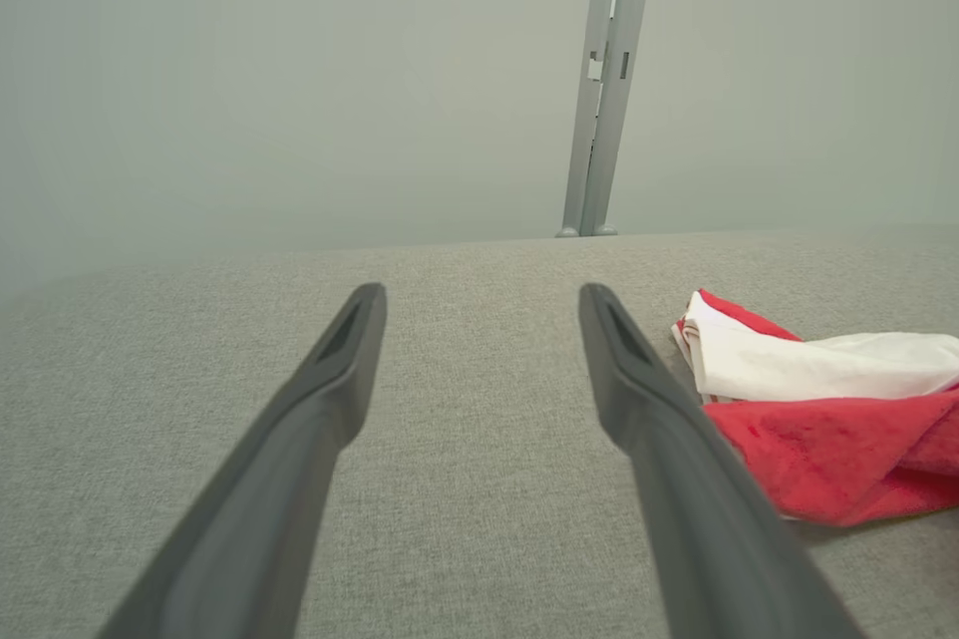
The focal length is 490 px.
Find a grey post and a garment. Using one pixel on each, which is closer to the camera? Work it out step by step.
Grey post: at (613, 79), depth ≈ 67.5 cm
Garment: at (870, 419), depth ≈ 18.9 cm
Comparison: 18.9 < 67.5
Answer: garment
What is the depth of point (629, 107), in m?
0.695
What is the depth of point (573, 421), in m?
0.250
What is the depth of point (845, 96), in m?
0.722
